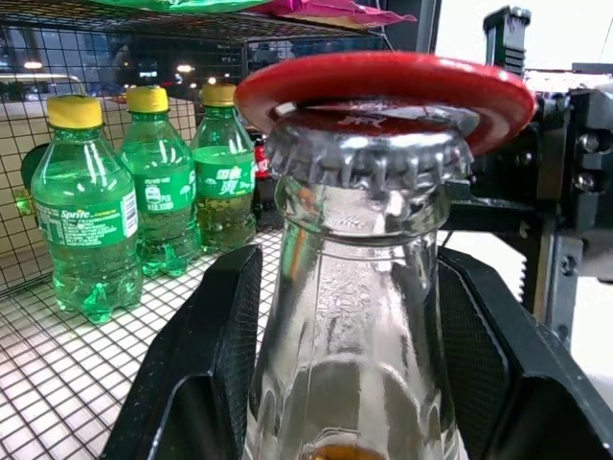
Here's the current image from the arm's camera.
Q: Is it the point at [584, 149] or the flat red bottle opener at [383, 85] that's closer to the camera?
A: The flat red bottle opener at [383, 85]
